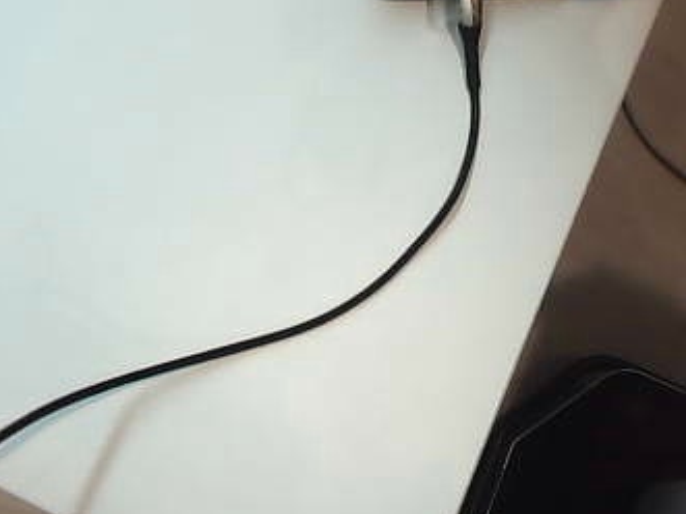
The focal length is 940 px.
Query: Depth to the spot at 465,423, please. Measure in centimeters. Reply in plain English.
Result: From where the picture was taken, the spot at 465,423 is about 35.8 cm away.
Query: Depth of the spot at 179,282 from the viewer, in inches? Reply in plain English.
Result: The distance between the lens and the spot at 179,282 is 14.0 in.
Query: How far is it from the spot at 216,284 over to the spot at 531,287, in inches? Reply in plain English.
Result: A straight line from the spot at 216,284 to the spot at 531,287 would be 4.9 in long.
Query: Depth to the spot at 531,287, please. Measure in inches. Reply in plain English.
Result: The camera is separated from the spot at 531,287 by 14.6 in.
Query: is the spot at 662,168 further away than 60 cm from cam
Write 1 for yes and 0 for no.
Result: 1
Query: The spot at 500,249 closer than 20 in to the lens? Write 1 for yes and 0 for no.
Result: 1
